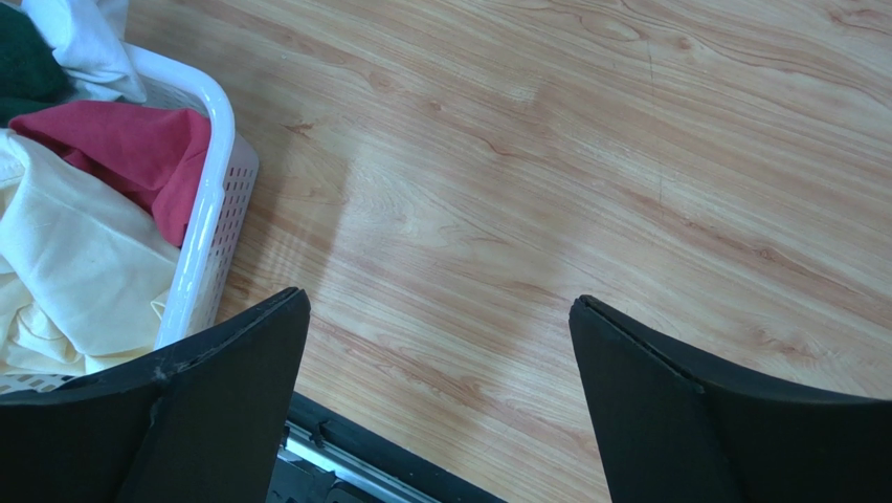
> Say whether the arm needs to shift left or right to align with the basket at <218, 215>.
left
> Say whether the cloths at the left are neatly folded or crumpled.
crumpled
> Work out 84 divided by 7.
12
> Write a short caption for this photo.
Gripper beside a basket of cloths
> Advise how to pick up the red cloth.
pinch a raised fold and lift gently
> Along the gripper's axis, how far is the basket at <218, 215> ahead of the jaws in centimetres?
10.5 centimeters
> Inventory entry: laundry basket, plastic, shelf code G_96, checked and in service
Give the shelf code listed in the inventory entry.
G_96
